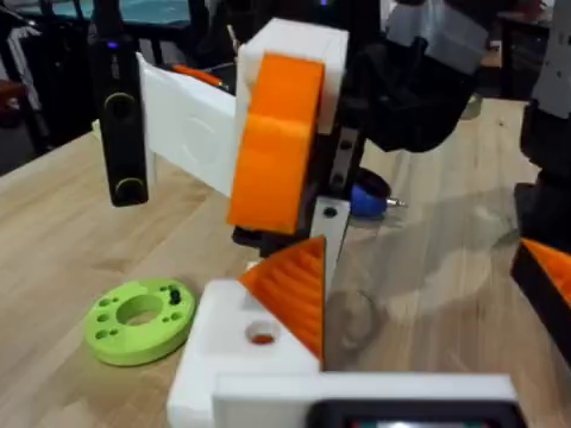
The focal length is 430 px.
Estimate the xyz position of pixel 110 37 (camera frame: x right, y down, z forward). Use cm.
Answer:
(-10.6, -10.7, 27.2)

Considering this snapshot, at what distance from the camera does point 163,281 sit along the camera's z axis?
404 mm

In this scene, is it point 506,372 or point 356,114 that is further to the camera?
point 506,372

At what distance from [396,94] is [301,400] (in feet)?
0.770

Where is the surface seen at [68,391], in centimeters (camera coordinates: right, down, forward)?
(-16.1, 13.3, 33.4)

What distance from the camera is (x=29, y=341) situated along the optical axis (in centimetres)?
37.8

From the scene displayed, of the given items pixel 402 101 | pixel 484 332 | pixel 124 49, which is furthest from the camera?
pixel 484 332

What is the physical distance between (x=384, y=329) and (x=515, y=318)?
0.118 meters

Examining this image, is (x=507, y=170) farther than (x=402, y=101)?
Yes

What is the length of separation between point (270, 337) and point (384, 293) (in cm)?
28.1

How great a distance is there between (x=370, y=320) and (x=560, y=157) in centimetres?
23.5

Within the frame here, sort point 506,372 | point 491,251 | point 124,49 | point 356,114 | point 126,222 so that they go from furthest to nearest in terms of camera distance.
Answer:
1. point 126,222
2. point 491,251
3. point 506,372
4. point 124,49
5. point 356,114

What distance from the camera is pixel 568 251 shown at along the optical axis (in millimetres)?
430

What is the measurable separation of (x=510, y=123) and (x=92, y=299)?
0.715m

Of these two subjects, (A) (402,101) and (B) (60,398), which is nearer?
(A) (402,101)

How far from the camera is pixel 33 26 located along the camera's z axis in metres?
2.153

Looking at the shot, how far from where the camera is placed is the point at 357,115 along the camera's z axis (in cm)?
21.3

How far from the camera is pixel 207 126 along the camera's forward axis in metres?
0.253

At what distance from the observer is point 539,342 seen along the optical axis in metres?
0.345

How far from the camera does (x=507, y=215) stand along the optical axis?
504mm

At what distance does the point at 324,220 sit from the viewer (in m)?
0.225

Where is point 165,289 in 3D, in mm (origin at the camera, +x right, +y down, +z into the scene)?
(-107, 68, 398)

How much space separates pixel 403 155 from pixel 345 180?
18.23 inches
